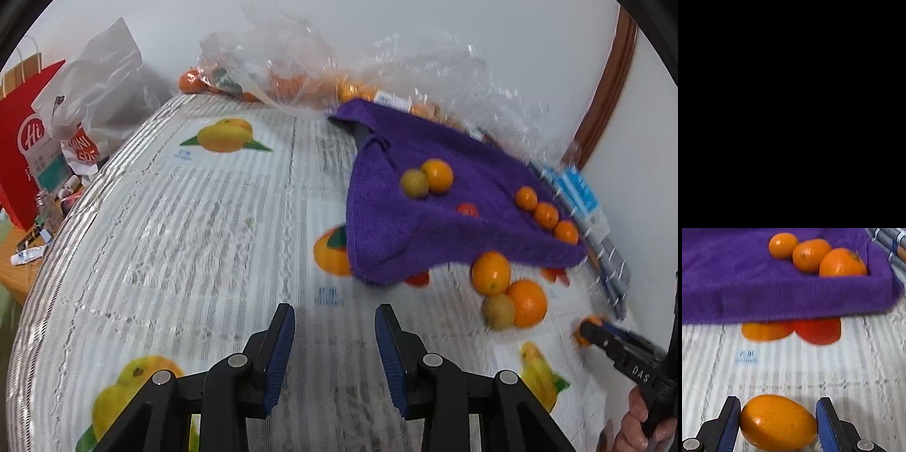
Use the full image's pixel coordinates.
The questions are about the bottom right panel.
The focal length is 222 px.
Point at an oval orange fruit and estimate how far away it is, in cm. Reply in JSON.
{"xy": [779, 422], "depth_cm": 9.7}
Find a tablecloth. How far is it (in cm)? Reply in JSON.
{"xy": [882, 375], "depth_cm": 14.3}
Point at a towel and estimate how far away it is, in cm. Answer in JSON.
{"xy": [738, 274], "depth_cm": 23.1}
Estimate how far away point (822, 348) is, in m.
0.165
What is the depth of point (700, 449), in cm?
7.4
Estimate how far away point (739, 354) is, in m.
0.169
